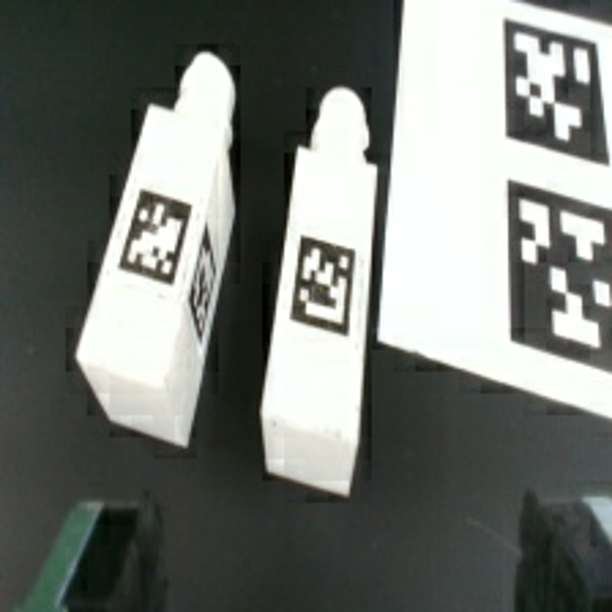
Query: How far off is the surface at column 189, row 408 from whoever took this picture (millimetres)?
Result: 159 millimetres
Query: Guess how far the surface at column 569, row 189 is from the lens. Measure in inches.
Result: 7.8 inches
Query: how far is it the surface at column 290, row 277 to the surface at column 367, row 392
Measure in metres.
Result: 0.043 metres
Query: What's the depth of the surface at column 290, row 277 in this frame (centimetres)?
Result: 14.7 centimetres
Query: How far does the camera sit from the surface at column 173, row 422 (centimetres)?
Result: 14.9 centimetres
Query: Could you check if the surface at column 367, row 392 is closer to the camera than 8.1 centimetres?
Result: No
